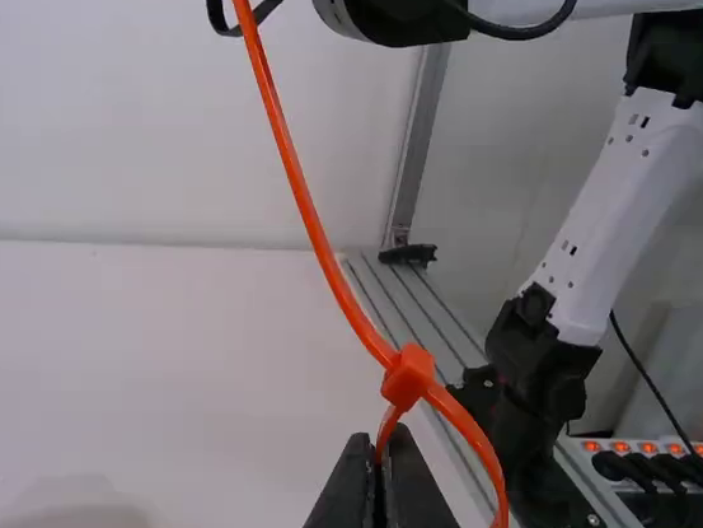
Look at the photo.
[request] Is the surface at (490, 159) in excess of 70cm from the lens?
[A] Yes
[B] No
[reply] [A]
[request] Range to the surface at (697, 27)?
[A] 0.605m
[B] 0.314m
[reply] [B]
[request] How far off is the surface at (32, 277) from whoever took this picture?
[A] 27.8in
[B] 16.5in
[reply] [A]
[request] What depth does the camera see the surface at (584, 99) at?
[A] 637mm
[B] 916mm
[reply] [B]
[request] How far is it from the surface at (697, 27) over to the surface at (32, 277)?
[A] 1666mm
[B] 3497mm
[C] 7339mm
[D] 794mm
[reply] [D]
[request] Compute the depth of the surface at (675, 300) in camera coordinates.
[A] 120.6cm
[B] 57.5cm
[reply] [A]
